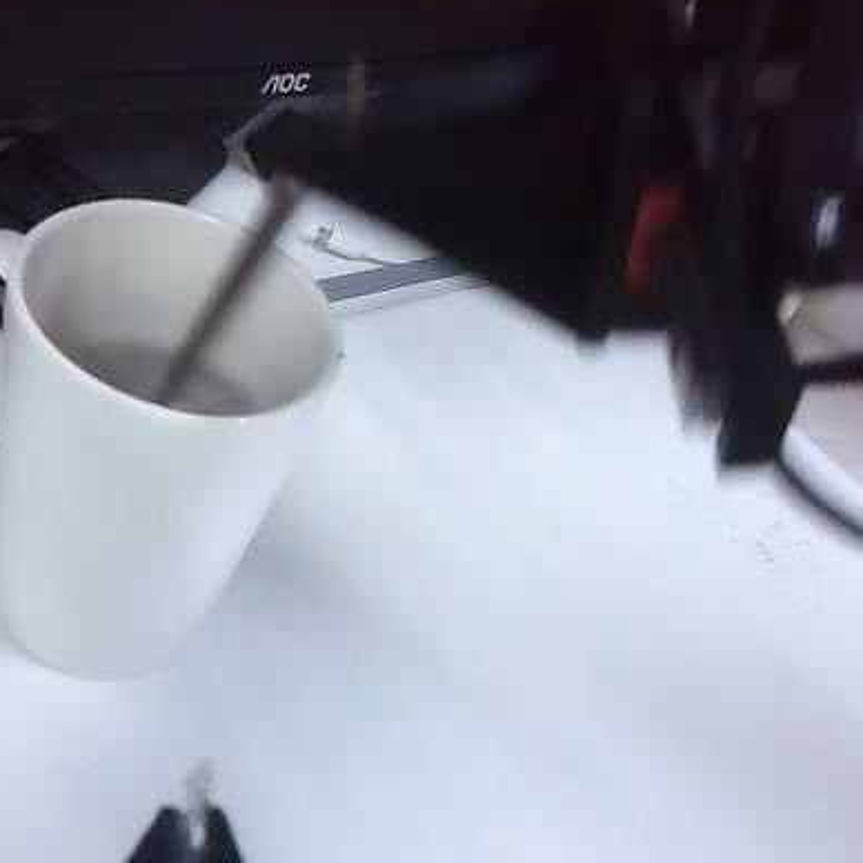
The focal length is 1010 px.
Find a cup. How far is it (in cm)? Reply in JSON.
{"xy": [130, 503], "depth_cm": 23.6}
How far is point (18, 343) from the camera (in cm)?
23.1
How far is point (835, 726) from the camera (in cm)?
38.8
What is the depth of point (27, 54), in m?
0.337
